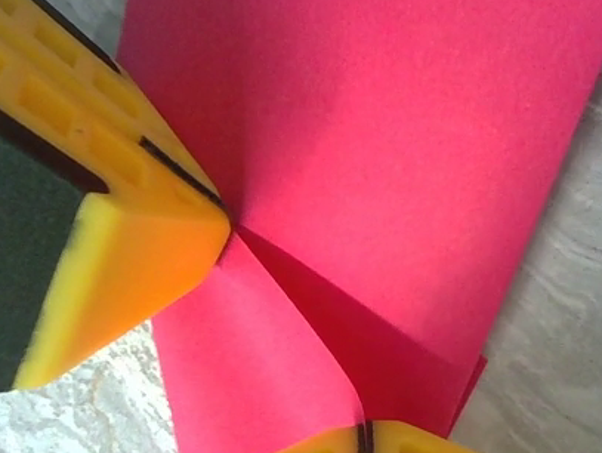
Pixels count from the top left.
which one closer to camera, the surface at [299, 407] or the surface at [579, 332]?
[A] the surface at [299, 407]
[B] the surface at [579, 332]
B
Please report the distance between the lens and the paper at [388, 88].
[A] 31 millimetres
[B] 45 millimetres
[C] 92 millimetres
[D] 64 millimetres
C
Which one's nearer, the surface at [201, 416] or the surface at [373, 163]?
[A] the surface at [373, 163]
[B] the surface at [201, 416]
A
Who is nearer to the camera, the surface at [528, 415] or the surface at [231, 181]?
[A] the surface at [528, 415]
[B] the surface at [231, 181]
A
Report the depth value at the surface at [599, 319].
[A] 151 millimetres
[B] 81 millimetres
B
